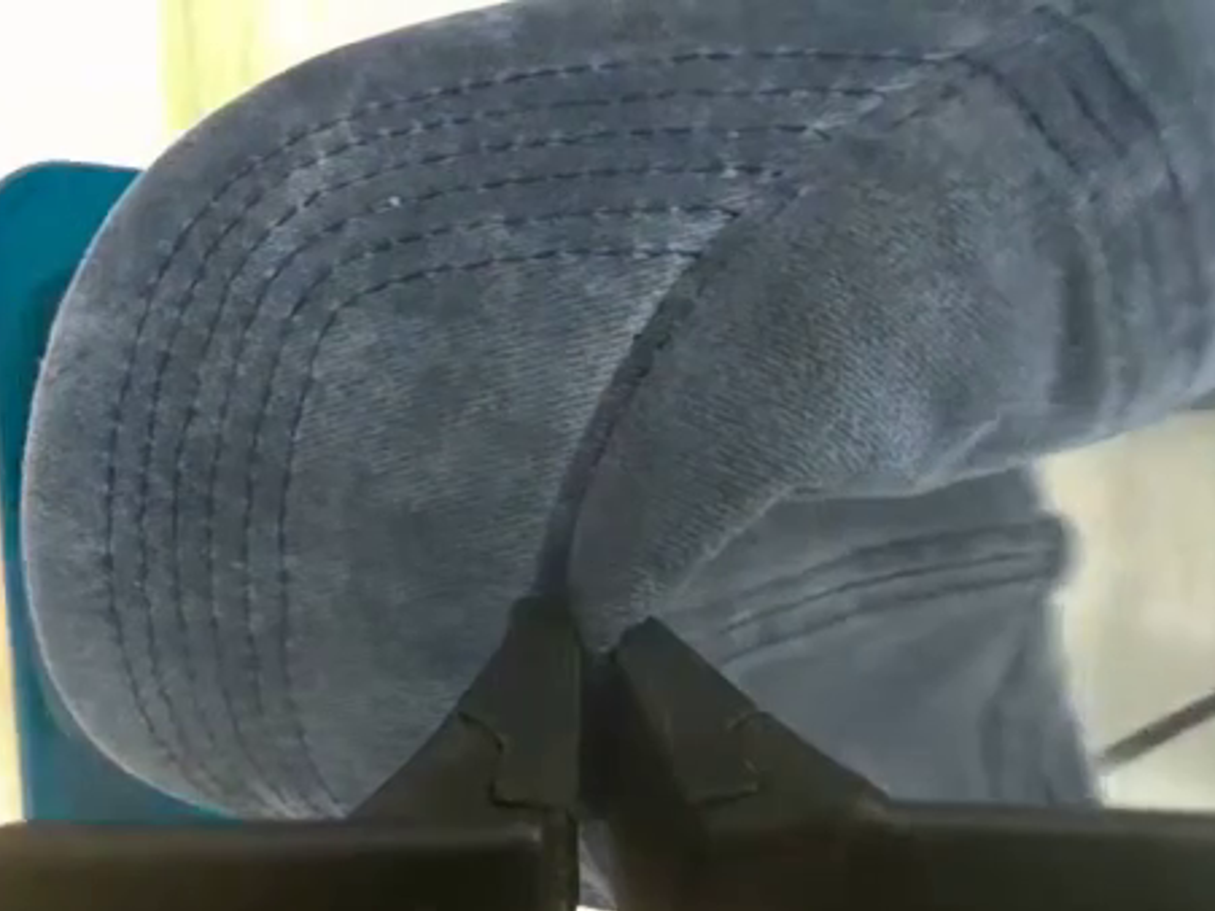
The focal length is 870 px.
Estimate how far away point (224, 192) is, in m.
0.105
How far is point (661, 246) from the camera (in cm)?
9.8
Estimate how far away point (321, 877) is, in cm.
3.3
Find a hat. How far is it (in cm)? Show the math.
Pixel: (529, 324)
Endpoints: (34, 416), (1036, 401)
Size in the image = √((1036 - 34)² + (416 - 401)²) = 1002 px
Physical size ≈ 12.8 cm
Depth = focal length × physical size / size in the image = 870 × 12.8 / 1002 = 11.1 cm
